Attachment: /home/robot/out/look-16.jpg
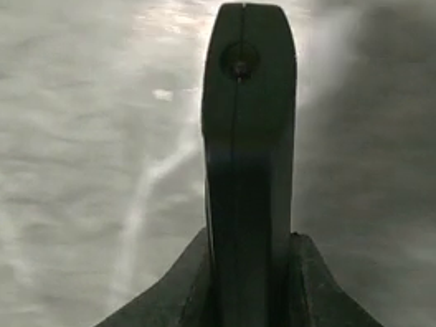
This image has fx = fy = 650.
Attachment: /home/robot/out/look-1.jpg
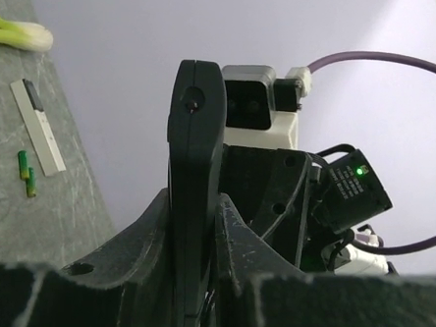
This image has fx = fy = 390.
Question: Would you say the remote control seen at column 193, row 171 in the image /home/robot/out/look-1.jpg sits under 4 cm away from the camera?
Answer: Nope

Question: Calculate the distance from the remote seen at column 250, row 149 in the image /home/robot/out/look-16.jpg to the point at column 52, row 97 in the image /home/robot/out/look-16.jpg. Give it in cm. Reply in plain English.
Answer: Roughly 11.1 cm.

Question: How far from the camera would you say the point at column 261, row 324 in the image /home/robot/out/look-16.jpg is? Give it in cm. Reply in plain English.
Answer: Roughly 10.8 cm.

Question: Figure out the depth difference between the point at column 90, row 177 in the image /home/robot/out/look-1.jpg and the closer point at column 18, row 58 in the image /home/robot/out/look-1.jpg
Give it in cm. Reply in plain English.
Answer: That's about 14.5 cm.

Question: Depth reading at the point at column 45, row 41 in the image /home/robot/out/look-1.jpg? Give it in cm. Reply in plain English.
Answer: It's about 67.8 cm away.

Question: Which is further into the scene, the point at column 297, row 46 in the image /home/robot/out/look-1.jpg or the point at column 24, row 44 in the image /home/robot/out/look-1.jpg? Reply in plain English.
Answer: The more distant is the point at column 297, row 46 in the image /home/robot/out/look-1.jpg.

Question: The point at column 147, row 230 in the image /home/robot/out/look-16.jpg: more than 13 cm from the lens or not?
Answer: Yep

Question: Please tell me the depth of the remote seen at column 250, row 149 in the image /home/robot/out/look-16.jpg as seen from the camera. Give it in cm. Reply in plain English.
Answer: 8.5 cm, roughly.

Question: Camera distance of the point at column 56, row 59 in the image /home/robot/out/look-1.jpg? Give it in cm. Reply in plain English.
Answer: Around 84.8 cm.

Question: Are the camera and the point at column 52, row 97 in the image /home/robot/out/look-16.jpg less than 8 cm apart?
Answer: Nope

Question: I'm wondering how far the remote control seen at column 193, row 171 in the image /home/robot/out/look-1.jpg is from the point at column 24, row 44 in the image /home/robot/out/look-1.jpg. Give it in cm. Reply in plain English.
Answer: That's roughly 65.0 cm.

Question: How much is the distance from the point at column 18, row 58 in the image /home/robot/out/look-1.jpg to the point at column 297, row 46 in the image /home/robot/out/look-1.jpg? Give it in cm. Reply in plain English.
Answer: Roughly 56.6 cm.

